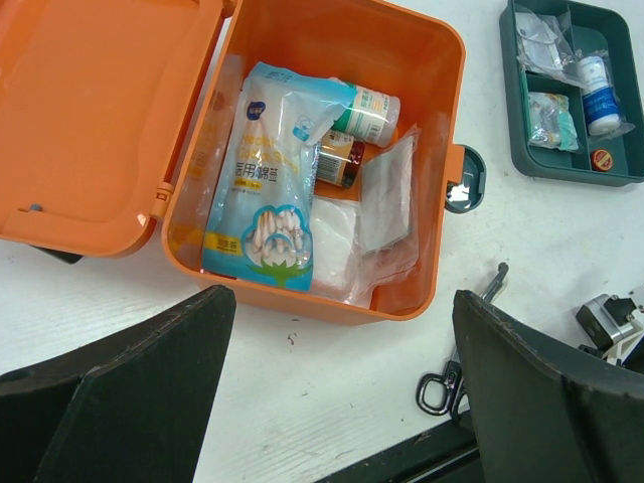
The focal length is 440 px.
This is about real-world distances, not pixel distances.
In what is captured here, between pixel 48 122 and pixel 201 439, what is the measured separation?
0.247m

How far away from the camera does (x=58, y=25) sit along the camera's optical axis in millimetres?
297

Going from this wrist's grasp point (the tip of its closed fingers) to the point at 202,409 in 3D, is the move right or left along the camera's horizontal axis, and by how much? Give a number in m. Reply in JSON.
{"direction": "left", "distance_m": 0.040}

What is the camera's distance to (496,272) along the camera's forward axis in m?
0.401

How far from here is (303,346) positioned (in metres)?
0.355

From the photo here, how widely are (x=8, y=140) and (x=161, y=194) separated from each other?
0.394 ft

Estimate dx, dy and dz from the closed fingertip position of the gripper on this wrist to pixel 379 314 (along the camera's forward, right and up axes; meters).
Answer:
(0.110, 0.028, -0.025)

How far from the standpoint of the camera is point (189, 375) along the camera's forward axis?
116mm

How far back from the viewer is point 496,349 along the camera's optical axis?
98 mm

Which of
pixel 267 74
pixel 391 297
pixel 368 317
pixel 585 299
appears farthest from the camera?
pixel 585 299

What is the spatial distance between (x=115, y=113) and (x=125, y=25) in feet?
0.202

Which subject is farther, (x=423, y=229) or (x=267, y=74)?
(x=267, y=74)

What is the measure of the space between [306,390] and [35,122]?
0.863ft

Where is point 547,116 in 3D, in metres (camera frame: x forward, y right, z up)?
(0.435, 0.235, 0.130)

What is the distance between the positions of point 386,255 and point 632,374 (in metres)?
0.258

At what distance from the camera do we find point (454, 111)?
11.38 inches

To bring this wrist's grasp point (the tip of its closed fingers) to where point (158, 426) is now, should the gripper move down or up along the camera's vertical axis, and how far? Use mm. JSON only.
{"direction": "down", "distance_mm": 22}

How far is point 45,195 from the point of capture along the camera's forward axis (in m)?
0.273

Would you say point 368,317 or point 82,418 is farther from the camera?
point 368,317

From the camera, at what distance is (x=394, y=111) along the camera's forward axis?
371mm

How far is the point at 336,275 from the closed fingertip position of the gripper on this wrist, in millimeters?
216

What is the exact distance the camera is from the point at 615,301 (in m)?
0.353

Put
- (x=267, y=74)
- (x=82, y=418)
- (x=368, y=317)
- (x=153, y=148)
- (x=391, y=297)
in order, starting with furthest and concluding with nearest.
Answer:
(x=267, y=74), (x=391, y=297), (x=368, y=317), (x=153, y=148), (x=82, y=418)

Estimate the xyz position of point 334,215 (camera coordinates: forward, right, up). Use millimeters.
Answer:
(366, 11, 21)

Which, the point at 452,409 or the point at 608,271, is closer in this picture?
the point at 452,409

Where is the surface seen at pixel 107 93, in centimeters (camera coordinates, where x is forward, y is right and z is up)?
(28.7, -13.6, 9.4)

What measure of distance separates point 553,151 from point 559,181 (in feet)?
0.108
